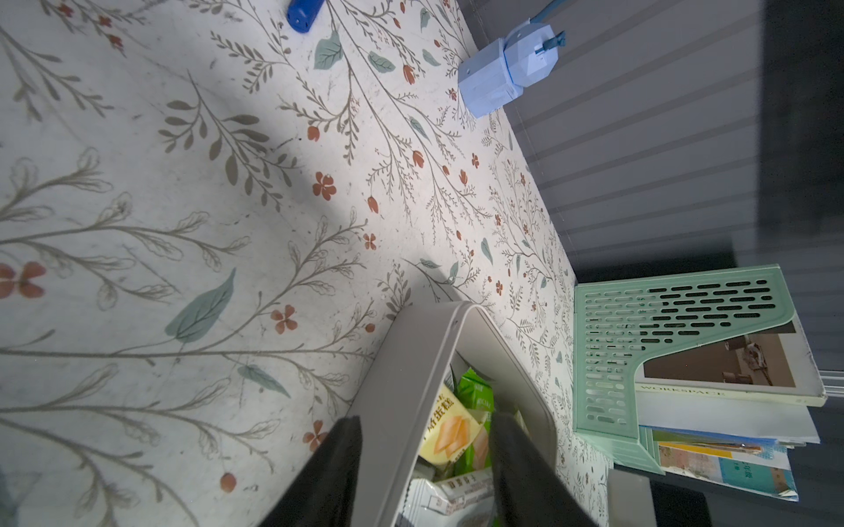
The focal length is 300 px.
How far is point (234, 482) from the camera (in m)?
0.13
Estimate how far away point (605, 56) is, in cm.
38.2
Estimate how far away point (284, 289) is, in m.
0.16
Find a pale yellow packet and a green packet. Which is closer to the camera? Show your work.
Pale yellow packet: pixel (452, 431), depth ≈ 19.7 cm
Green packet: pixel (473, 392), depth ≈ 23.8 cm
Compare the depths: 19.7 < 23.8
Closer: pale yellow packet
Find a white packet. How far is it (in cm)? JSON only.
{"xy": [455, 502], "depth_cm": 17.8}
